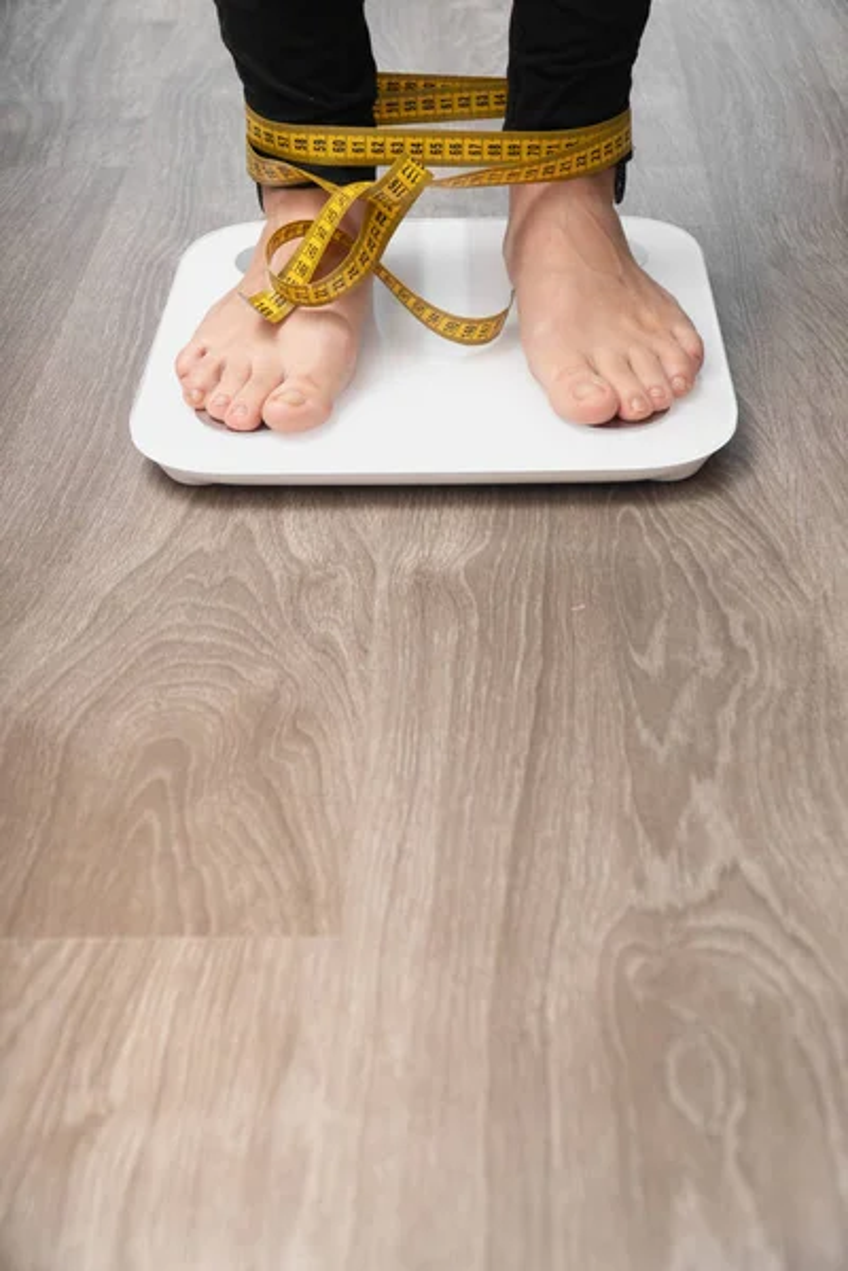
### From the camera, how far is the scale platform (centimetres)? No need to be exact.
In camera coordinates, the scale platform has a depth of 101 centimeters.

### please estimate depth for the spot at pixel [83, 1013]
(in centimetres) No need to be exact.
The spot at pixel [83, 1013] sits 79 centimeters from the camera.

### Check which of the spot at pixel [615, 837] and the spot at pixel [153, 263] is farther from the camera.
Between the spot at pixel [615, 837] and the spot at pixel [153, 263], the greater distance from the camera belongs to the spot at pixel [153, 263].

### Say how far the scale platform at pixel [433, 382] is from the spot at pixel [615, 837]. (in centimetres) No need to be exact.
Measured in 3D, the distance from the scale platform at pixel [433, 382] to the spot at pixel [615, 837] is 30 centimeters.

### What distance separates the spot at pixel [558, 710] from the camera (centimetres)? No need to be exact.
The spot at pixel [558, 710] is at a depth of 88 centimeters.

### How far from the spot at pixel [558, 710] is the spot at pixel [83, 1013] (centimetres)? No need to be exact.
The direct distance between the spot at pixel [83, 1013] and the spot at pixel [558, 710] works out to 25 centimeters.

